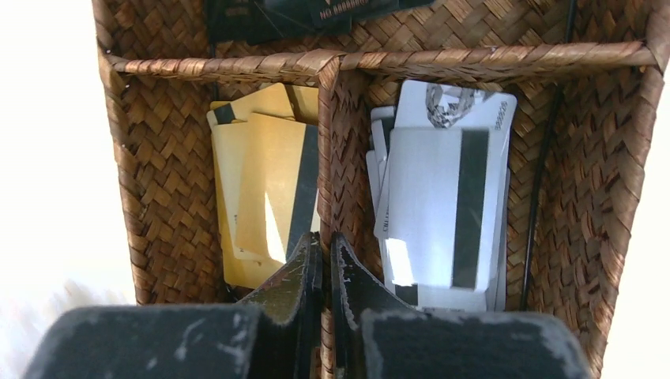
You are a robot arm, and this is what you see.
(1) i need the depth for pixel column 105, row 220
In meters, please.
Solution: 0.265 meters
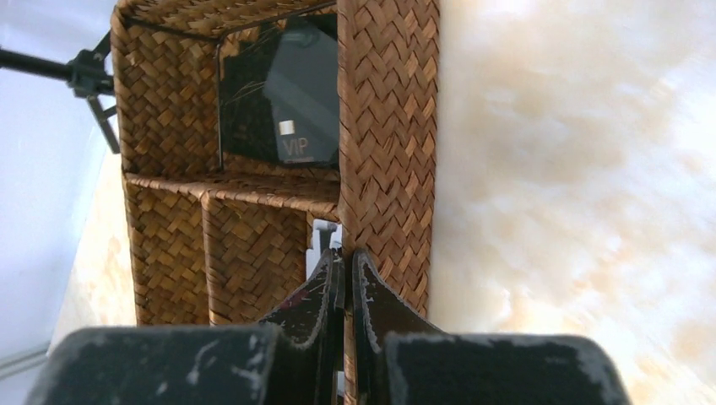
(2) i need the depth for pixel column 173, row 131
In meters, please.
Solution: 0.248 meters
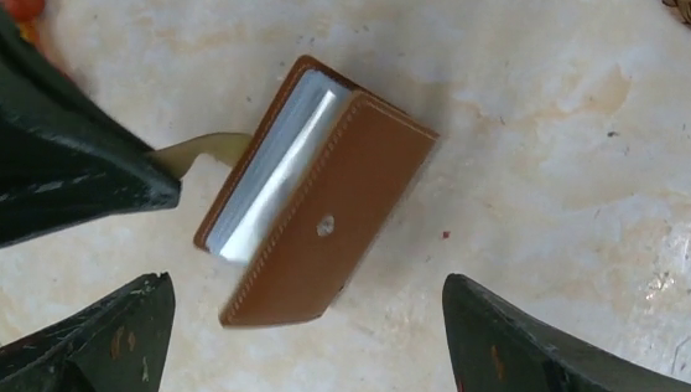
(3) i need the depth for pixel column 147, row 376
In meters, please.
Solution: 0.122 meters
